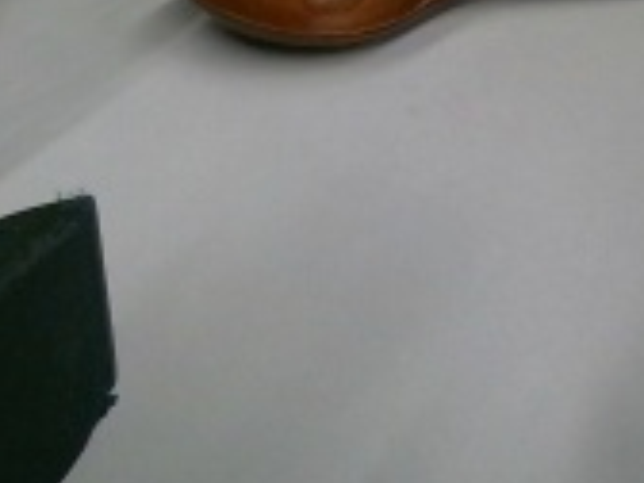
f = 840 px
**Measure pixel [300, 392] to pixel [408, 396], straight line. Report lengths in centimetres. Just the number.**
2.0

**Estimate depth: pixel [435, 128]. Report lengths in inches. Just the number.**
7.8

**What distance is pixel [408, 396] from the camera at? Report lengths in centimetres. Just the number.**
15.7

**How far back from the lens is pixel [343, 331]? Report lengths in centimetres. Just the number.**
16.5

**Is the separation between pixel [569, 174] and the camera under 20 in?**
Yep.

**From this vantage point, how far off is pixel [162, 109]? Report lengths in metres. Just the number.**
0.202

